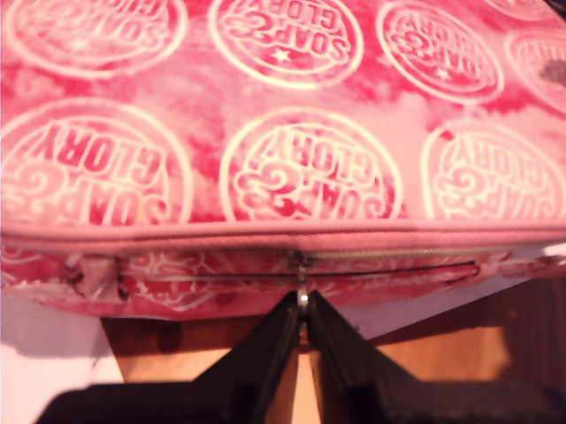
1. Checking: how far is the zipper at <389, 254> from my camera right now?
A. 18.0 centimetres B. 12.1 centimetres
B.
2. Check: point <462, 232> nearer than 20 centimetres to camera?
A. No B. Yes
B.
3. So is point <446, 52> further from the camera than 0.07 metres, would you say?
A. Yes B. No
A.
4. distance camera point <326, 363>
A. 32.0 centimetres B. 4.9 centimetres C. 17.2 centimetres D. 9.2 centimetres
D.
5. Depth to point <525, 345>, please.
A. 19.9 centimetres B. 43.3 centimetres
A.
